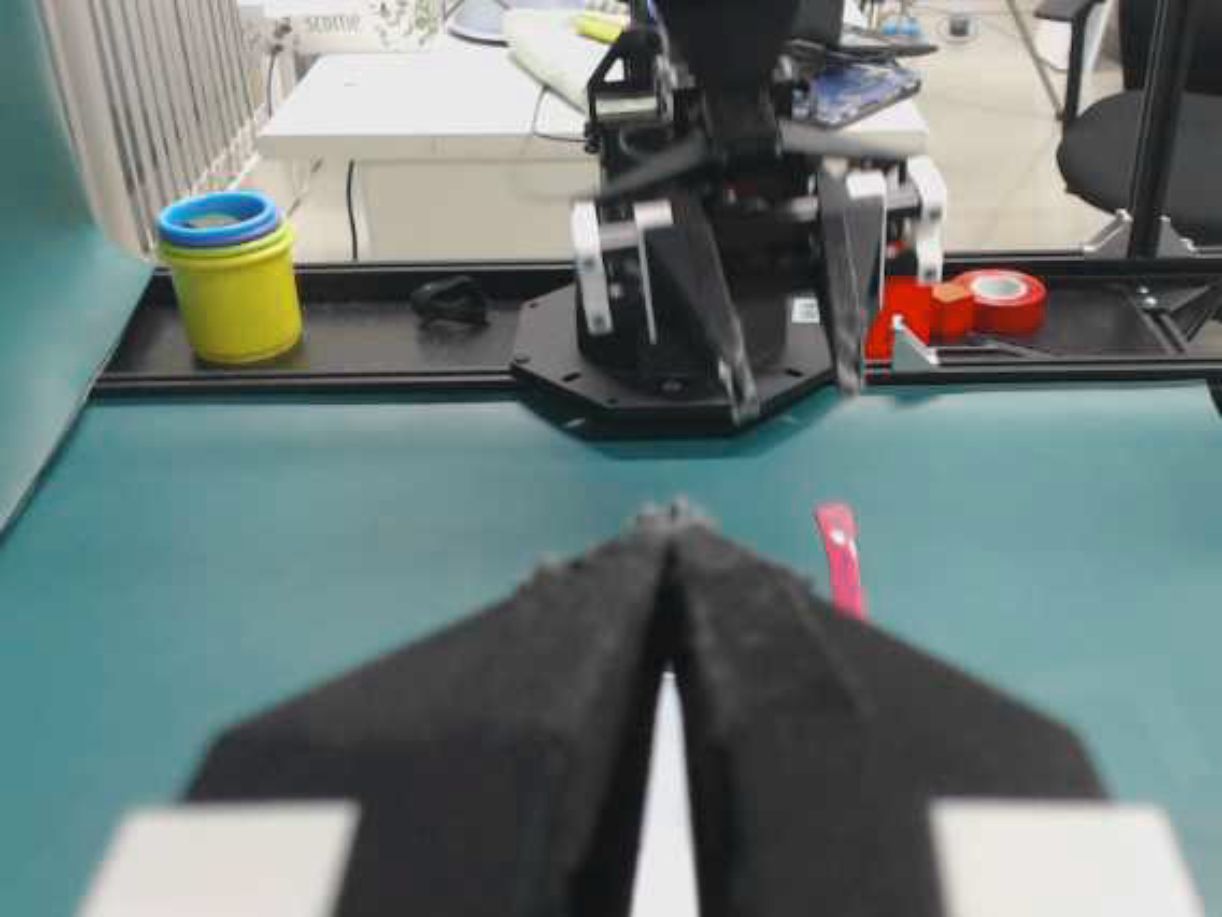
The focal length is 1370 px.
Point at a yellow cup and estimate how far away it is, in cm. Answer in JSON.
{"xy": [226, 289], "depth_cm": 81.7}
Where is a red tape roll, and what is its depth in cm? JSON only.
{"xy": [992, 300], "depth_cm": 86.5}
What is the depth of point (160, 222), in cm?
81.7
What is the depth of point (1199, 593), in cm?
63.5
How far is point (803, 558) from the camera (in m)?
0.66
